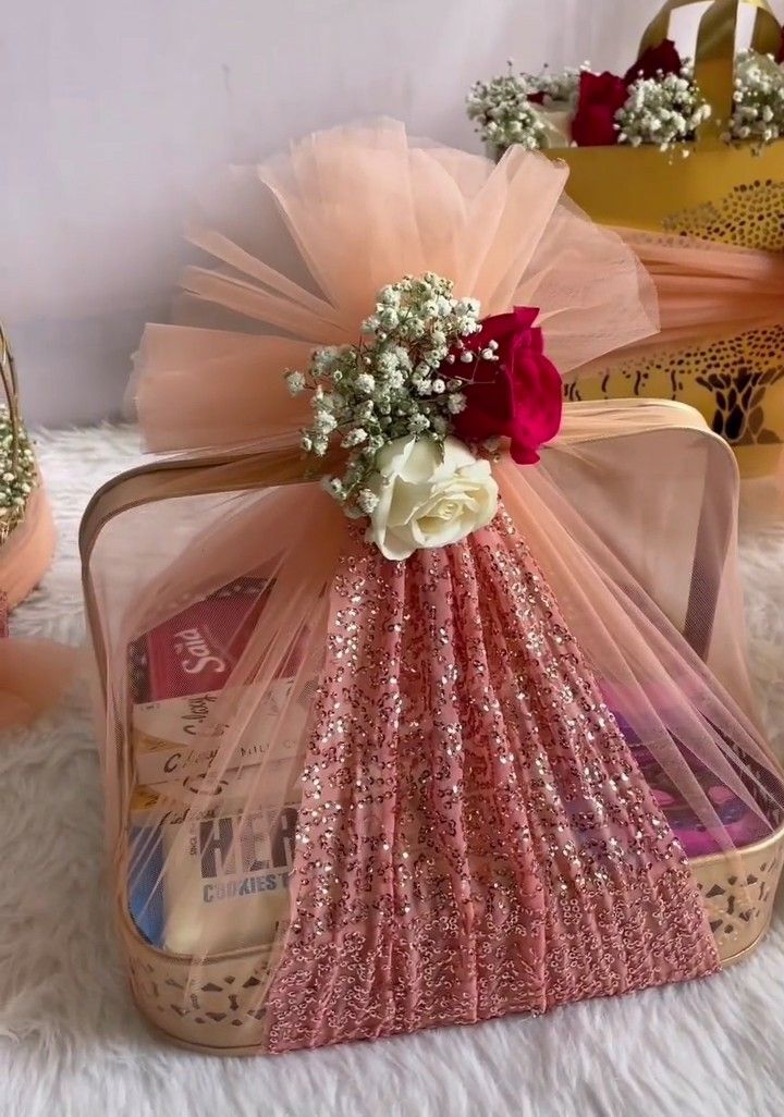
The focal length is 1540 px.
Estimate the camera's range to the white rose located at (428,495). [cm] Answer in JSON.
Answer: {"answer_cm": 66.6}
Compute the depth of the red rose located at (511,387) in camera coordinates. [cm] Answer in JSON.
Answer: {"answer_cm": 66.3}
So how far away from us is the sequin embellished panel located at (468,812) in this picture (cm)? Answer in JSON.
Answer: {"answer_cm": 74.6}
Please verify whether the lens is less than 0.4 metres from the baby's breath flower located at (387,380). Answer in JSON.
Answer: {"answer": false}
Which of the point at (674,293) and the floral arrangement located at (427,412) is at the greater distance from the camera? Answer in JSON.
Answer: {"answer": "point at (674,293)"}
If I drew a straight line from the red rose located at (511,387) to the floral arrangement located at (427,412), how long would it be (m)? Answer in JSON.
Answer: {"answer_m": 0.040}
